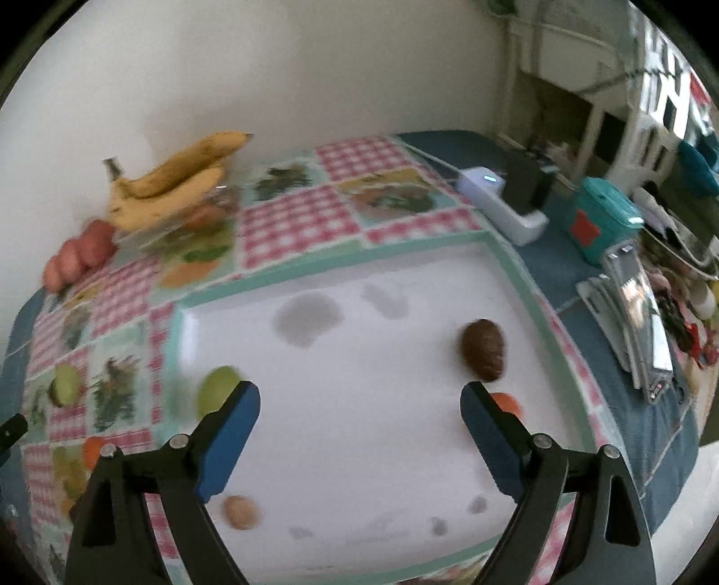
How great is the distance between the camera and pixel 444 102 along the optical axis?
1.288 feet

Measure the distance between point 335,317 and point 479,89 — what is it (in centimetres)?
53.3

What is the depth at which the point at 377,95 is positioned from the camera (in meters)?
0.362

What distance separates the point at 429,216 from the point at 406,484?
0.827 feet

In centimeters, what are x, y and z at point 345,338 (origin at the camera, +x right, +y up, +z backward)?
(-1.0, -2.3, -21.6)

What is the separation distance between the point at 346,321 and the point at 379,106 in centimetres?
39.2

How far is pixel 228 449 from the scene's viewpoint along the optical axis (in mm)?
75

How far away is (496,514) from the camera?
13.6 cm

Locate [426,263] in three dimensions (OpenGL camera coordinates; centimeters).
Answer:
(6.3, 4.2, -24.7)

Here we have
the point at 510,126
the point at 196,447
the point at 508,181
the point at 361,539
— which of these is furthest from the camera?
the point at 510,126

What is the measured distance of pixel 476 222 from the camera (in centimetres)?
27.1

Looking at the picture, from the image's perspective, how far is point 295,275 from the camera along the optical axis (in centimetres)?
22.9

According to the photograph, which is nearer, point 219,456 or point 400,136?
point 219,456

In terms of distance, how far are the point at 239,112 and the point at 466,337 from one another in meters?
0.440

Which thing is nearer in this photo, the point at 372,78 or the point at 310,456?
the point at 310,456

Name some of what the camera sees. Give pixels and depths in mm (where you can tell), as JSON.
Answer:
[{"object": "brown kiwi", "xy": [241, 513], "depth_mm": 132}, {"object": "teal box", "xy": [602, 225]}, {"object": "stand", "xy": [638, 315]}, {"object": "white tray", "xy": [360, 450], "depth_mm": 171}, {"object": "green fruit", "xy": [218, 392], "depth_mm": 162}, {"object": "white power strip", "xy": [499, 203], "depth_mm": 264}]

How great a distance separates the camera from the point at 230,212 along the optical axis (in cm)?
32.1

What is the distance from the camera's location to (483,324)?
7.18 inches
